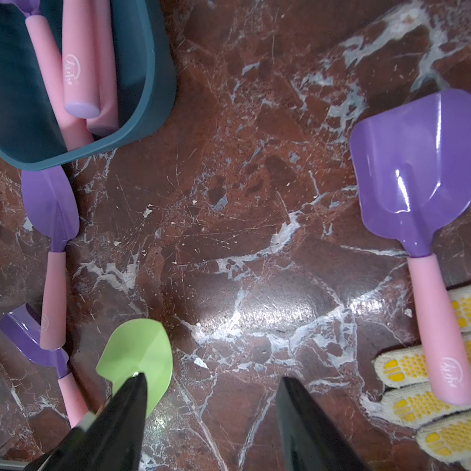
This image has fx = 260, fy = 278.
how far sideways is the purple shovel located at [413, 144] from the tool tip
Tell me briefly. That's 13.5 cm right.
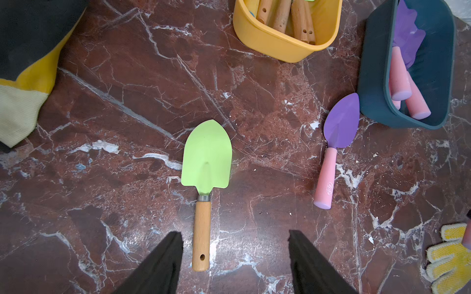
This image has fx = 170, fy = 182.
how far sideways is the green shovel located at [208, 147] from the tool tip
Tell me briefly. That's 3.9 cm left.
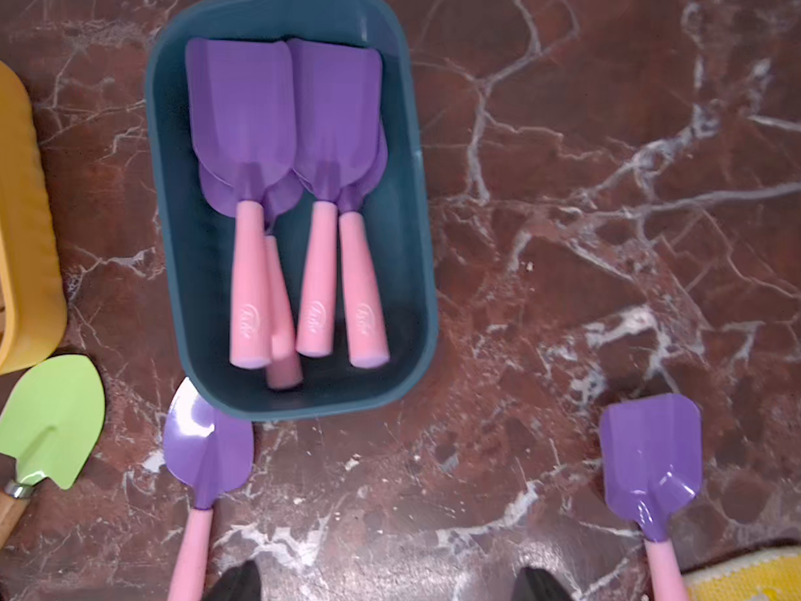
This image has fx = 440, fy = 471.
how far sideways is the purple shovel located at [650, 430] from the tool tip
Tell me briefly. That's 18.8 cm right.
